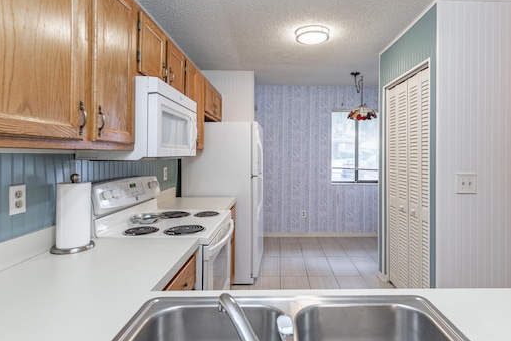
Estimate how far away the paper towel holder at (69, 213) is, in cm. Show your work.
Edges: (74, 172), (73, 253)
Actual size ≈ 35.6 cm
Apparent size = √((74 − 73)² + (253 − 172)²) = 81 px
Focal length ≈ 310 px
Distance from the camera = focal length × actual size ÷ apparent size = 310 × 35.6 ÷ 81 = 136.2 cm
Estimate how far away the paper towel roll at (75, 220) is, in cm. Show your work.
Edges: (73, 182), (73, 249)
Actual size ≈ 29.3 cm
Apparent size = 249 − 182 = 67 px
Distance from the camera = focal length × actual size ÷ apparent size = 310 × 29.3 ÷ 67 = 135.6 cm
